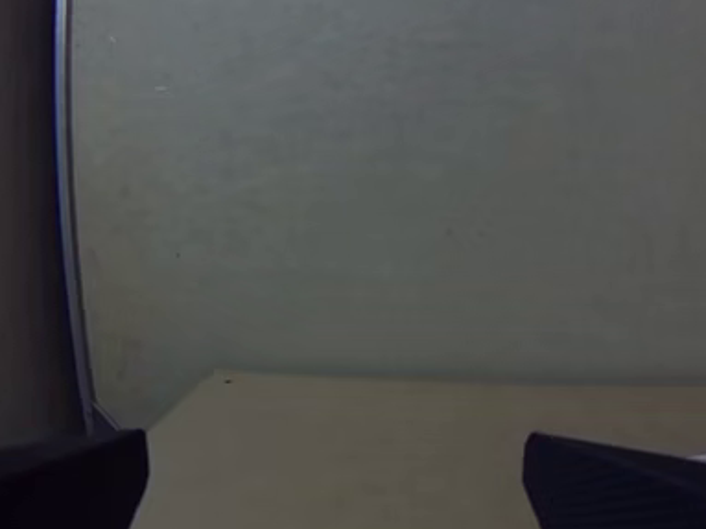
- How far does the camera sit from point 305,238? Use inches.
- approx. 23.0 in
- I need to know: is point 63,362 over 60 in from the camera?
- no
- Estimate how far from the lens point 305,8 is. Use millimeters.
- approx. 545 mm
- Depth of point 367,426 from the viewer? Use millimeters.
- approx. 435 mm
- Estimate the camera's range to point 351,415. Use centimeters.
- approx. 45.1 cm
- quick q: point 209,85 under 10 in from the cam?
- no
